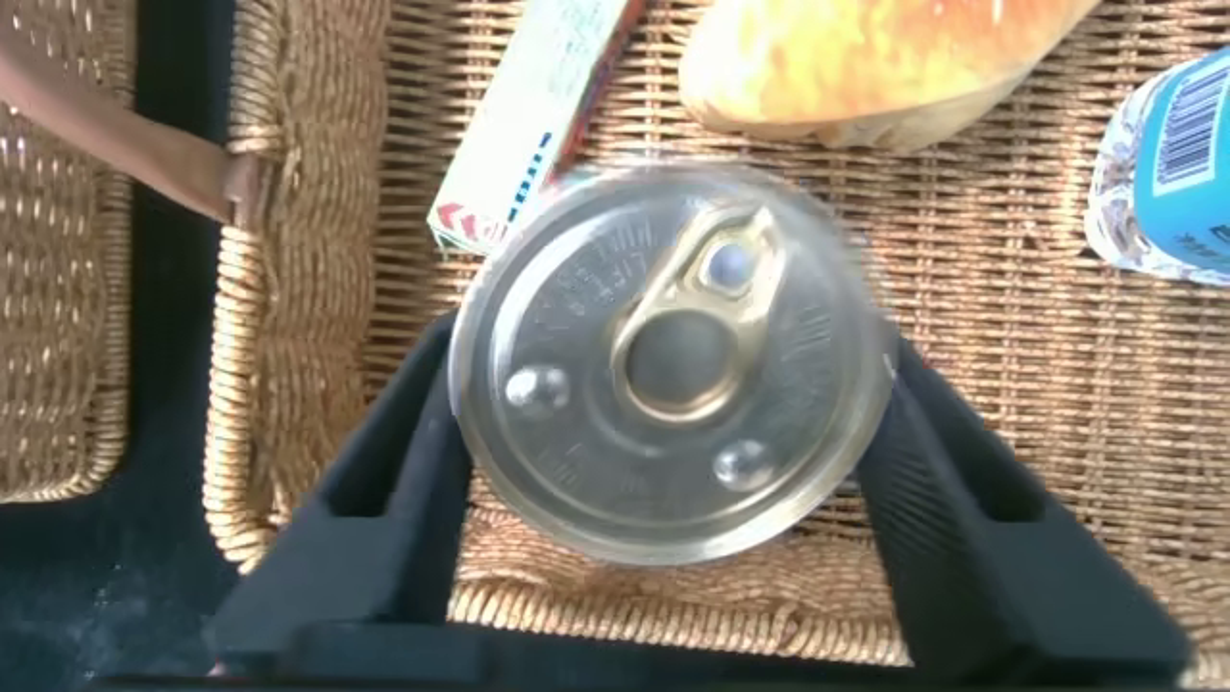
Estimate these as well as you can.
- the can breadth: 6.5 centimetres
